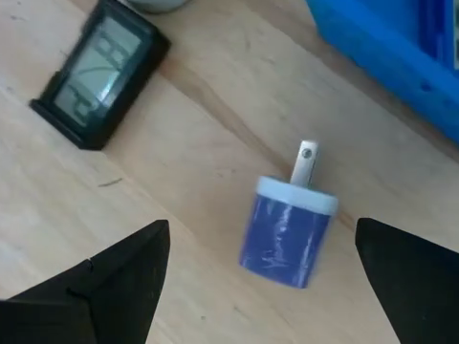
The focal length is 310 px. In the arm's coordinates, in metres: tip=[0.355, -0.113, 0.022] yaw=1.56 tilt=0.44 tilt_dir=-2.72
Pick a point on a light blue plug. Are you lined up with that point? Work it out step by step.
Light blue plug: pixel (289, 229)
Where the gripper would land: (262, 228)
Error right in the image ≈ 0.010 m
Error up in the image ≈ 0.001 m
Image right, in the arm's axes = (cos(yaw), sin(yaw)) = (cos(1.56), sin(1.56)) = (0.011, 1.000)
Image up, in the arm's axes = (-sin(yaw), cos(yaw)) = (-1.000, 0.011)
Move = error right × image right + error up × image up = 0.010 × (0.011, 1.000) + 0.001 × (-1.000, 0.011) = (-0.001, 0.010) m
Target = tip + move = (0.355, -0.113) + (-0.001, 0.010) = (0.354, -0.103) m
Distance to move = √((-0.001)² + 0.010²) = 0.010 m
Lined up (within 0.02 m)? 0.010 < 0.02, so yes
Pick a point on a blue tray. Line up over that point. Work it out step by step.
Blue tray: pixel (413, 66)
Where the gripper would land: (262, 228)
Error right in the image ≈ 0.040 m
Error up in the image ≈ 0.042 m
Image right, in the arm's axes = (cos(yaw), sin(yaw)) = (cos(1.56), sin(1.56)) = (0.011, 1.000)
Image up, in the arm's axes = (-sin(yaw), cos(yaw)) = (-1.000, 0.011)
Move = error right × image right + error up × image up = 0.040 × (0.011, 1.000) + 0.042 × (-1.000, 0.011) = (-0.042, 0.040) m
Target = tip + move = (0.355, -0.113) + (-0.042, 0.040) = (0.313, -0.073) m
Distance to move = √((-0.042)² + 0.040²) = 0.058 m
Lined up before moving (within 0.02 m)? 0.058 ≥ 0.02, so no
